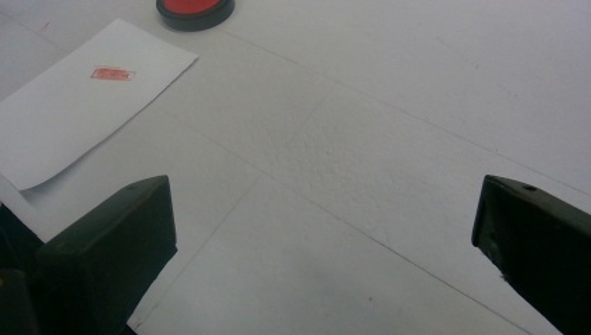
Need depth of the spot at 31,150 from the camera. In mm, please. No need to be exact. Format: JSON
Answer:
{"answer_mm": 208}
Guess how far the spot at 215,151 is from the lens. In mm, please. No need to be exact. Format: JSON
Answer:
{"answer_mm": 201}
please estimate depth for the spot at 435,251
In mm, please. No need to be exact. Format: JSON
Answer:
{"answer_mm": 163}
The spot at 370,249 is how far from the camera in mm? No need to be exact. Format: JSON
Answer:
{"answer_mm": 166}
